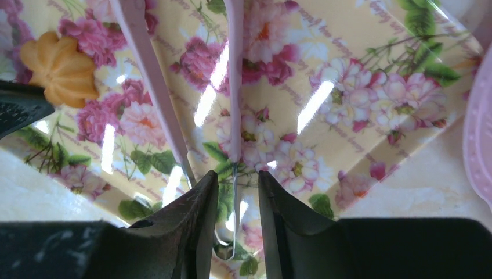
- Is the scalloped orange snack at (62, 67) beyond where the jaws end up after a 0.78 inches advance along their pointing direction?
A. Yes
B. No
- A.
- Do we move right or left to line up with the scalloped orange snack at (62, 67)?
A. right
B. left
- B.
